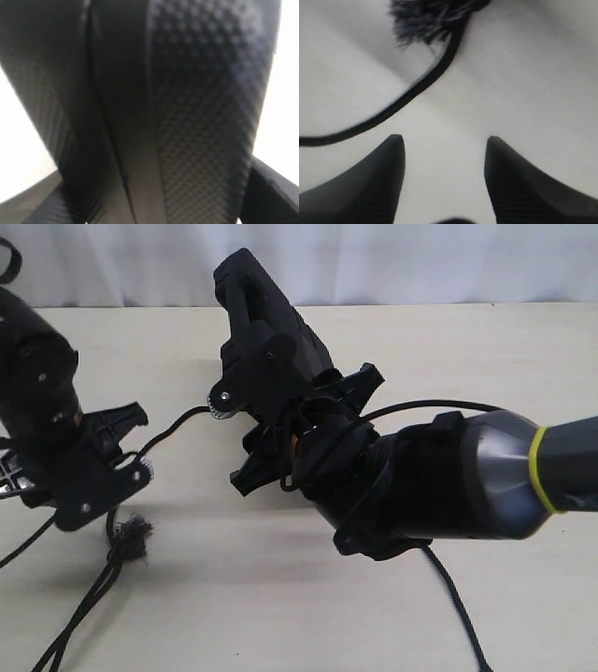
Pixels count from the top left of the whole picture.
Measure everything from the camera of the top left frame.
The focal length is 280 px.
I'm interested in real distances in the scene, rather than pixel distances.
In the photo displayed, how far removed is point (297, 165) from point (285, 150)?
0.03 meters

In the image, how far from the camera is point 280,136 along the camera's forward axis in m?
0.40

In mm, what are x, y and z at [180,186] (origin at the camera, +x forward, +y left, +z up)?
(68, -8, -18)

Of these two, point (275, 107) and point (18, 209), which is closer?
point (18, 209)

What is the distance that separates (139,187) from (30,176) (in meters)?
0.18

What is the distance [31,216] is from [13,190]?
164 millimetres

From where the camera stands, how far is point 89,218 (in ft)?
0.32

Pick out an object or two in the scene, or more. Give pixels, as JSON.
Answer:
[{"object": "black case", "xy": [207, 97]}]

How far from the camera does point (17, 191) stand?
0.708 feet

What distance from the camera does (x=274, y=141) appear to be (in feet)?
1.26

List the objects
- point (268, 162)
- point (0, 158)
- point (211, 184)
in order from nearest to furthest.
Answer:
point (211, 184), point (0, 158), point (268, 162)

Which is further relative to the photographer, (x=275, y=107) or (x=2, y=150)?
(x=275, y=107)

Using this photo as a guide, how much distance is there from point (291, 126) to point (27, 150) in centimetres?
36.8

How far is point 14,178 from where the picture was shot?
0.22 m

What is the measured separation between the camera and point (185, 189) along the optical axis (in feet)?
0.22

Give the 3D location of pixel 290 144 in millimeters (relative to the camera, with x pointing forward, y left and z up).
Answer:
(397, -203, -47)

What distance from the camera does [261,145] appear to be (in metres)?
0.37

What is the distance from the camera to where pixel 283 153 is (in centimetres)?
38.1
